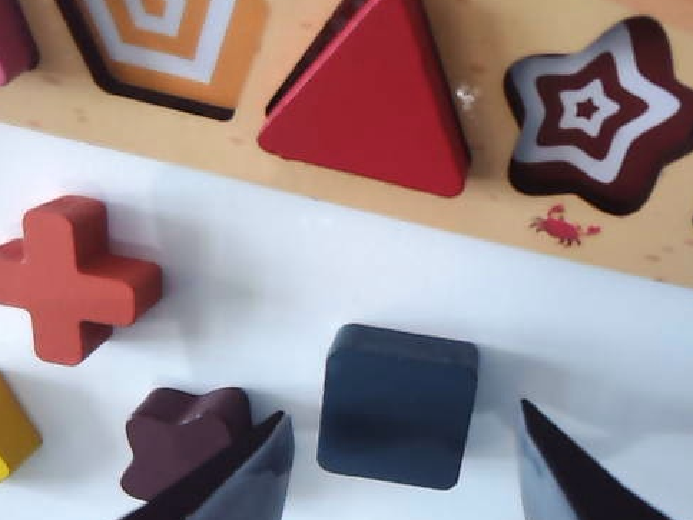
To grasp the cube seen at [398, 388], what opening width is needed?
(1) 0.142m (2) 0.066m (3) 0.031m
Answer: 3
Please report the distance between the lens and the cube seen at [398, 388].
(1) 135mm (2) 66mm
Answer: 1
